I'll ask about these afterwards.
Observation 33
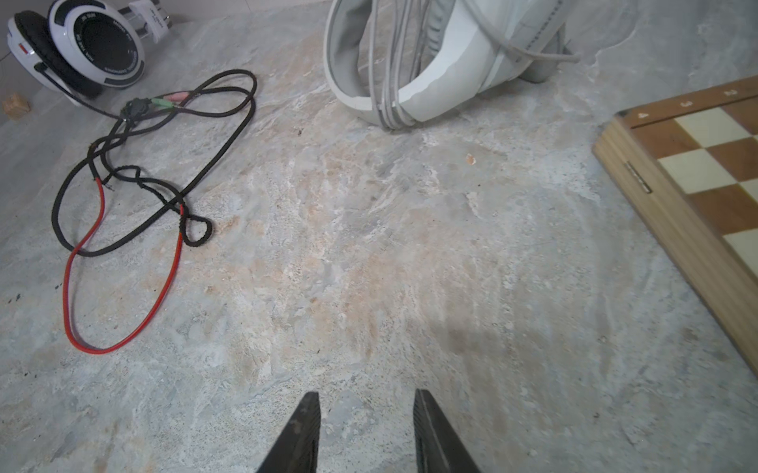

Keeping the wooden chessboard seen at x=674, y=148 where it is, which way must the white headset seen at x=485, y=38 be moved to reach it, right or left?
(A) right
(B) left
(A)
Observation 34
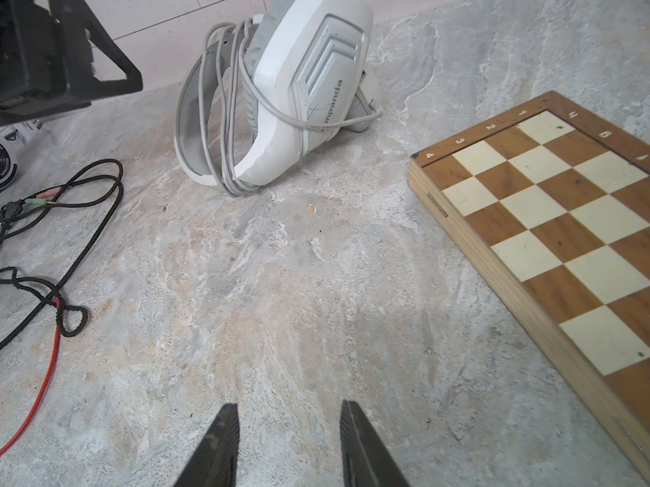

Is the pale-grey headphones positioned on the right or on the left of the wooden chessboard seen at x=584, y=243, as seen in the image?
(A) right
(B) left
(B)
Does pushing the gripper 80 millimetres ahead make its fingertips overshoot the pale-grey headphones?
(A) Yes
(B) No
(B)
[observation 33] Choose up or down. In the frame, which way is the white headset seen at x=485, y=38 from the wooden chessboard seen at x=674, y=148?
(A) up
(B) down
(A)
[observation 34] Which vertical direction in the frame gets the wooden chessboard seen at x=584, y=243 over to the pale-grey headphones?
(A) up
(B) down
(A)
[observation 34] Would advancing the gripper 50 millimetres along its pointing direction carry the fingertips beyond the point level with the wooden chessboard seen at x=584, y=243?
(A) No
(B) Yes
(A)
